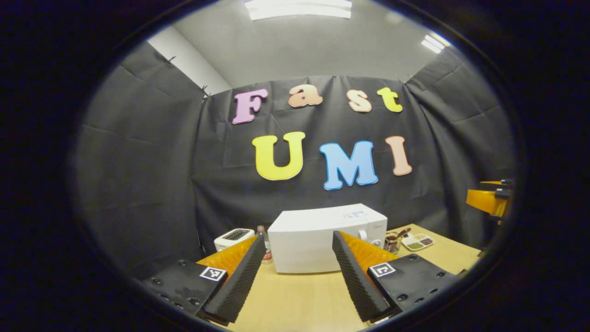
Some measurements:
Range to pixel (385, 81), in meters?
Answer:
1.013 m
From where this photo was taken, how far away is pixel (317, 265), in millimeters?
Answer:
464 mm
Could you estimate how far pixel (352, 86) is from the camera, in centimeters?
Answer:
101.7 cm
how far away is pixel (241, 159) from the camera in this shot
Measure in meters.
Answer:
0.954 m
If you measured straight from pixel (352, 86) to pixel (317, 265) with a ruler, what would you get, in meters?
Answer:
1.418 m
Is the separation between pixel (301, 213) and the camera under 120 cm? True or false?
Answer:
true
